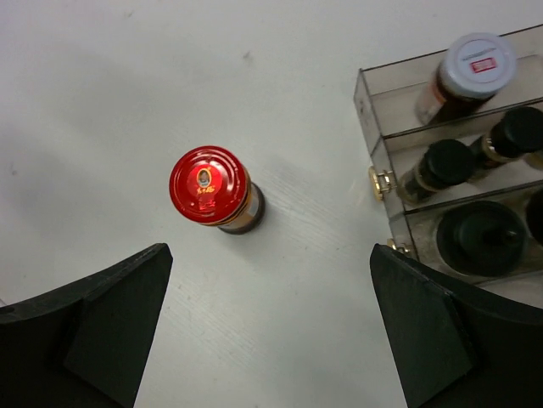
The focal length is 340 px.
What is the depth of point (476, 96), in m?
0.302
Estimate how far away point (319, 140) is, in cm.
40.7
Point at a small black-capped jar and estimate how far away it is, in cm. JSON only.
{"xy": [445, 166], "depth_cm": 27.9}
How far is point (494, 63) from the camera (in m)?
0.298
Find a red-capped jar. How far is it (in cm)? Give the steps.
Location: (214, 191)
Opposite edges: (191, 219), (244, 166)
Size in pixels = √((244 − 191)² + (219 − 166)²) = 75 px
True size ≈ 6.0 cm
Depth = focal length × true size ÷ size in pixels = 340 × 6.0 ÷ 75 = 27.2 cm
